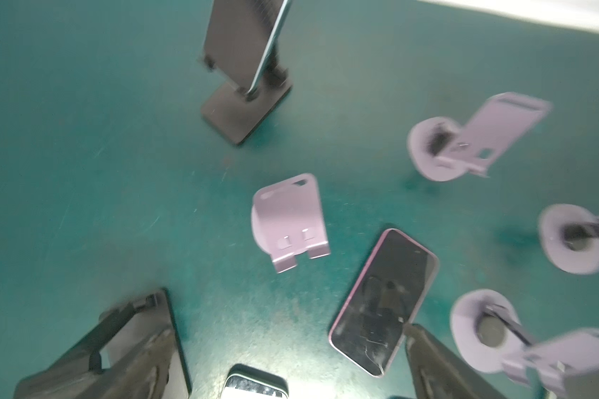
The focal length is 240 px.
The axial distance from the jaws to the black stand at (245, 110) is 10.7 inches.
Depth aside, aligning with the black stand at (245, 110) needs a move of 2.0 inches left and 2.0 inches up.
